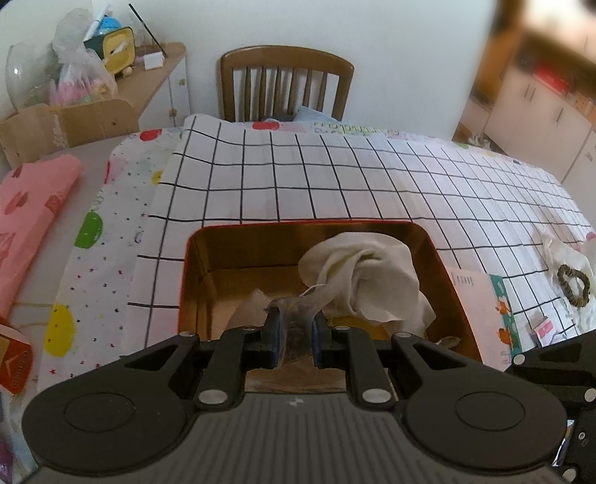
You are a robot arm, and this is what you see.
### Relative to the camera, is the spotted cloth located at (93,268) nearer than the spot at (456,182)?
Yes.

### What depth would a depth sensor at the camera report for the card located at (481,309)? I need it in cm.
20.8 cm.

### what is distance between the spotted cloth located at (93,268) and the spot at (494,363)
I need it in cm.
37.6 cm.

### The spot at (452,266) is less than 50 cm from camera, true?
Yes.

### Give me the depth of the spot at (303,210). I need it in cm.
29.4 cm.

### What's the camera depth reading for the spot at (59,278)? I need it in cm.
20.7 cm.

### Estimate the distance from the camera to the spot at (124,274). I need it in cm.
22.3 cm.

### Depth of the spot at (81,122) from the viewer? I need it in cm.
33.6 cm.

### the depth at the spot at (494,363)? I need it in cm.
17.4 cm.

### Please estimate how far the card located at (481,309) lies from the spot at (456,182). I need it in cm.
23.9 cm.

